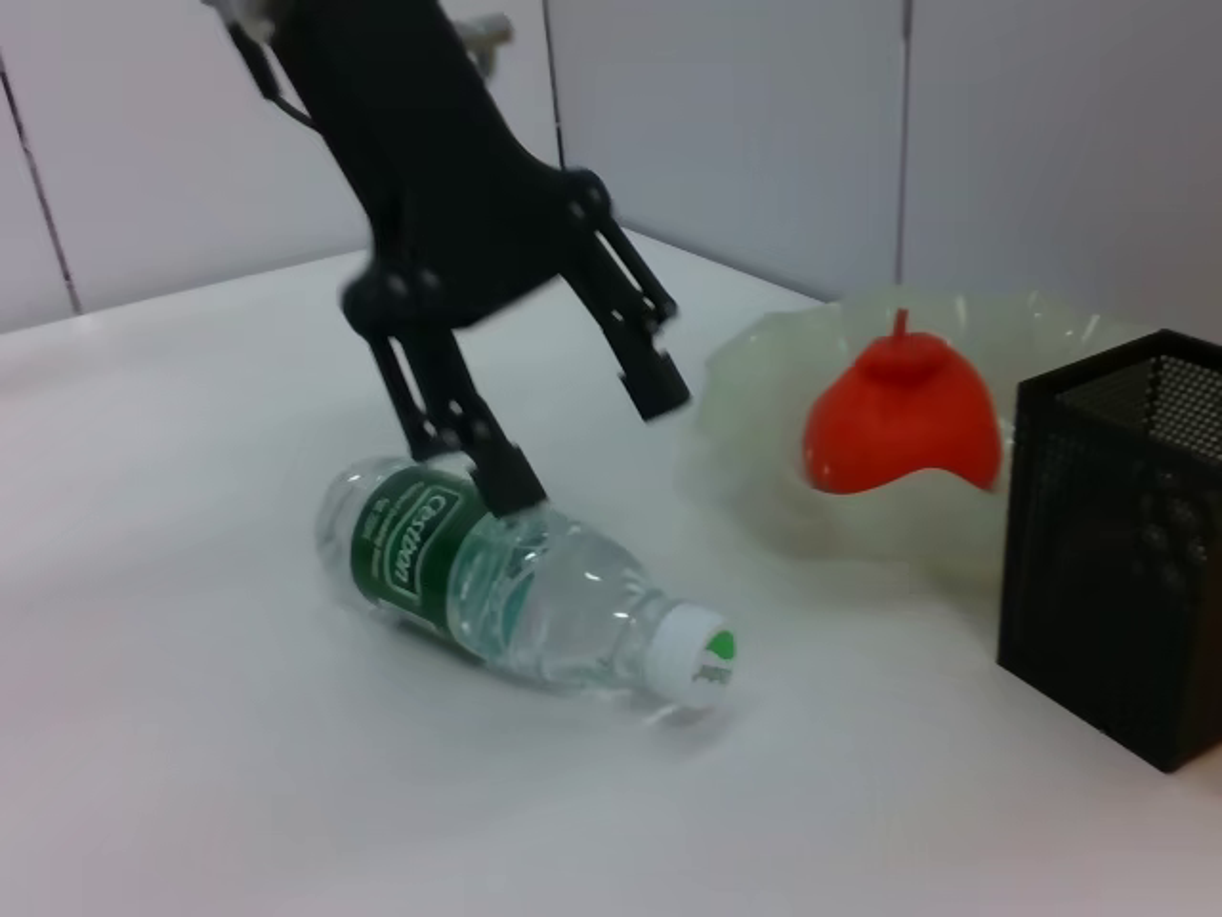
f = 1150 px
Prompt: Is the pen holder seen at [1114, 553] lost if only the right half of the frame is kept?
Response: no

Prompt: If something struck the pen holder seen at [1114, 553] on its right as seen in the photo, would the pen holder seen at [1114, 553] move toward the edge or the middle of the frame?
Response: the middle

